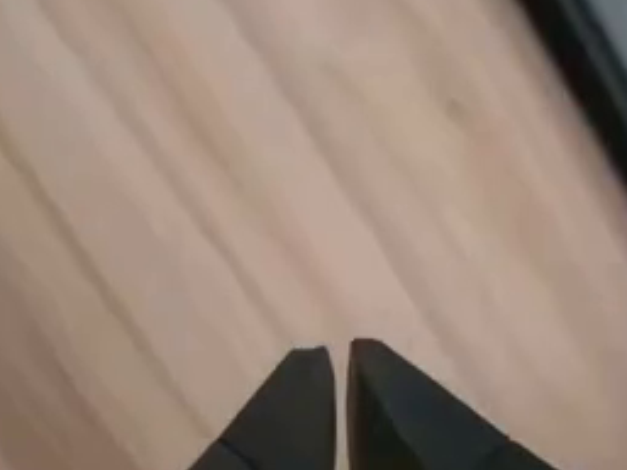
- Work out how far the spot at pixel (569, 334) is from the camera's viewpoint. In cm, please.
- 34 centimeters.
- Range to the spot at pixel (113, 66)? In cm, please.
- The depth is 25 centimeters.
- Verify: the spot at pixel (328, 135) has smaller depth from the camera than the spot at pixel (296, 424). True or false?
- False
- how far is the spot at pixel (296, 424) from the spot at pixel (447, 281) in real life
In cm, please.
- Approximately 24 centimeters.
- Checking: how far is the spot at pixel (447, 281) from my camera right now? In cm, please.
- 31 centimeters, roughly.
